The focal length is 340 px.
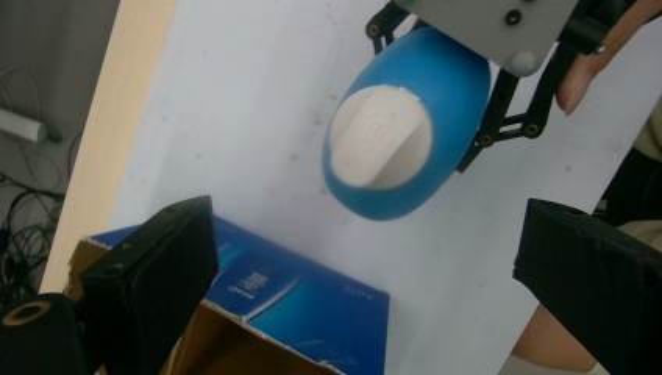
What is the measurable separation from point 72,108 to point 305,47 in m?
1.246

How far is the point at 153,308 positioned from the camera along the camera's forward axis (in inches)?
2.67

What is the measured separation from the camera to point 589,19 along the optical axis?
100 millimetres

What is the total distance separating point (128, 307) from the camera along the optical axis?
0.199 feet

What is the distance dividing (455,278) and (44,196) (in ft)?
5.055

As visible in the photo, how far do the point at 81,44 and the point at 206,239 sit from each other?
4.801ft

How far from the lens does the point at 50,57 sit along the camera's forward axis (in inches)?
47.18

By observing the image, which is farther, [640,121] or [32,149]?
[32,149]

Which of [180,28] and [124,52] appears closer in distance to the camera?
[180,28]

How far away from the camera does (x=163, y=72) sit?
1.320ft

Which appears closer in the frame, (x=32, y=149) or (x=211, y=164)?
(x=211, y=164)

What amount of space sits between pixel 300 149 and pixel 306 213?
0.073m

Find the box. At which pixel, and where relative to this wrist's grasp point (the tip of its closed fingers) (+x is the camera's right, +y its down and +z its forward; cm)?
[298,313], offset (-3.6, 9.5, 16.3)

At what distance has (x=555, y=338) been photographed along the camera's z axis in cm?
36.6

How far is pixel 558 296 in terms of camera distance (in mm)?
81

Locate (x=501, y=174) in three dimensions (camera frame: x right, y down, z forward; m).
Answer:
(0.175, -0.014, 0.348)

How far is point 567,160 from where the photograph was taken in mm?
336

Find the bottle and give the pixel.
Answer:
(406, 188)

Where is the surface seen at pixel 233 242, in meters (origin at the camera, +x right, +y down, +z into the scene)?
(-0.102, 0.057, 0.353)
